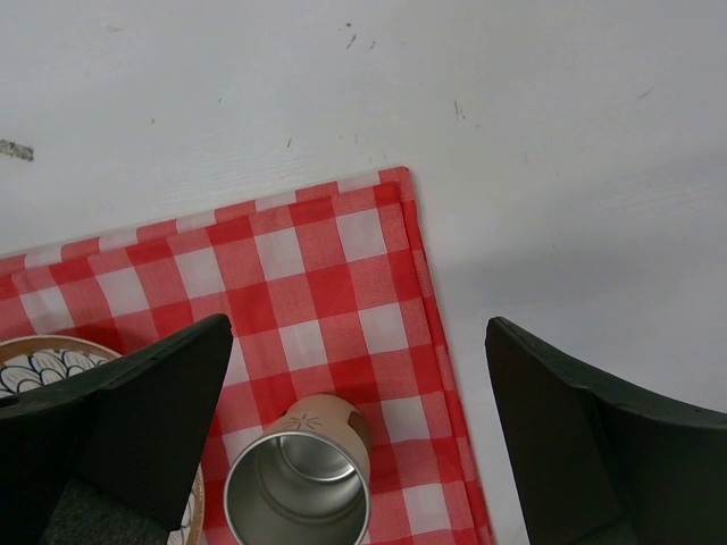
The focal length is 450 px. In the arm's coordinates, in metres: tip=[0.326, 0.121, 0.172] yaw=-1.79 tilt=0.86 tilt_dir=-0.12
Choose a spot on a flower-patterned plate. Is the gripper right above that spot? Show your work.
Flower-patterned plate: pixel (34, 362)
Spot straight below the gripper: (390, 294)
Gap right in the image: about -0.243 m
Gap up in the image: about -0.049 m
Image right, in the arm's axes = (cos(yaw), sin(yaw)) = (cos(-1.79), sin(-1.79)) = (-0.217, -0.976)
Image up, in the arm's axes = (-sin(yaw), cos(yaw)) = (0.976, -0.217)
Move = gap right * image right + gap up * image up = -0.243 * (-0.217, -0.976) + (-0.049) * (0.976, -0.217) = (0.005, 0.248) m
New position = tip + move = (0.326, 0.121) + (0.005, 0.248) = (0.331, 0.369) m
Distance to move = sqrt(0.005^2 + 0.248^2) = 0.248 m
Lined up (within 0.02 m)? 0.248 >= 0.02, so no
